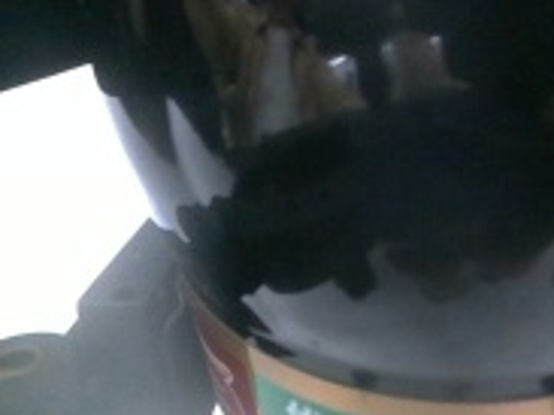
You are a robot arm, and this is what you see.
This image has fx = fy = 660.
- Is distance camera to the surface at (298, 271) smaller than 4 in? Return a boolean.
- True
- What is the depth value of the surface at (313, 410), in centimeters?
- Roughly 6.6 cm
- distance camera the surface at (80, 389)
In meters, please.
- Roughly 0.069 m
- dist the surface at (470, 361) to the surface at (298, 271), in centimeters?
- Roughly 1.7 cm
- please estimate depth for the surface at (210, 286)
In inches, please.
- Roughly 2.6 in
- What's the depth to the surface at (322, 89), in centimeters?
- Roughly 4.8 cm
